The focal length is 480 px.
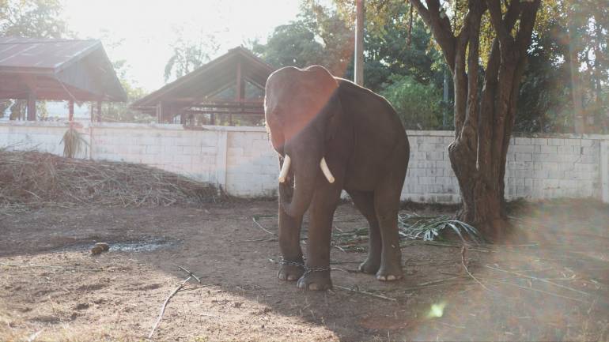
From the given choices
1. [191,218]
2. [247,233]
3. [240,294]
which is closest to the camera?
[240,294]

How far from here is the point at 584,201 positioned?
11.1 metres

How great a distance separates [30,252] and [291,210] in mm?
3772

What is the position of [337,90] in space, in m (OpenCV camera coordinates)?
(0.31, -0.76, 4.57)

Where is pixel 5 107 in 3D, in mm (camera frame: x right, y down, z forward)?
(-16357, -3457, 26375)

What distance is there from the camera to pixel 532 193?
11297mm

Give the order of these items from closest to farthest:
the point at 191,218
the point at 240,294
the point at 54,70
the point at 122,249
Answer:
1. the point at 240,294
2. the point at 122,249
3. the point at 191,218
4. the point at 54,70

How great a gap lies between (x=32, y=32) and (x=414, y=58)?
73.3 ft

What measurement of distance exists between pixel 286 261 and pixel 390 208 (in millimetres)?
1211

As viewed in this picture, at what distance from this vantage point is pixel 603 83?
53.6ft

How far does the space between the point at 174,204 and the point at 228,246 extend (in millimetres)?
4295

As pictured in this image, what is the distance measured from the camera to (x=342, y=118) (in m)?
4.58

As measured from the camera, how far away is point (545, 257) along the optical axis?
241 inches

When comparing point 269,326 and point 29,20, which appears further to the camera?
point 29,20

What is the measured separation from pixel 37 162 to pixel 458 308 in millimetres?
9909

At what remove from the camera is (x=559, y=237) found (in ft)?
24.9

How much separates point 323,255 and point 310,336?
46.0 inches

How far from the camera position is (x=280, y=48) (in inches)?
1016

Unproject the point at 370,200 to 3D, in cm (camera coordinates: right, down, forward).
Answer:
(74, 33, 543)

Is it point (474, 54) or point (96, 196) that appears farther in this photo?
point (96, 196)

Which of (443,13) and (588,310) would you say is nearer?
(588,310)

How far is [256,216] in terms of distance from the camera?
914 centimetres

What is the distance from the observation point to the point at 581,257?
20.0 ft
